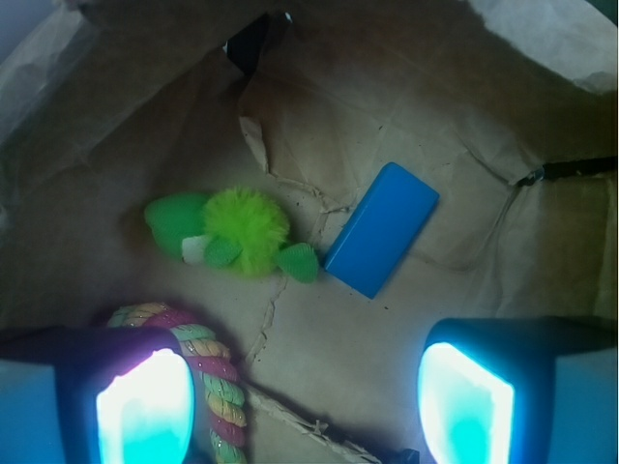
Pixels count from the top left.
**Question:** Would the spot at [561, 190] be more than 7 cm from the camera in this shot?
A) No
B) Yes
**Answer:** B

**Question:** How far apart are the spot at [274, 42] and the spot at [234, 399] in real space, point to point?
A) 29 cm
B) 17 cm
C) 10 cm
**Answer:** B

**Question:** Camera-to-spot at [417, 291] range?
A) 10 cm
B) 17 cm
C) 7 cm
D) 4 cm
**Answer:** B

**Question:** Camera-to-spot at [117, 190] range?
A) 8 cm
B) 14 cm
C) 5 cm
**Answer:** B

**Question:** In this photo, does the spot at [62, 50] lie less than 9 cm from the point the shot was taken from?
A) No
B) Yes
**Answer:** B

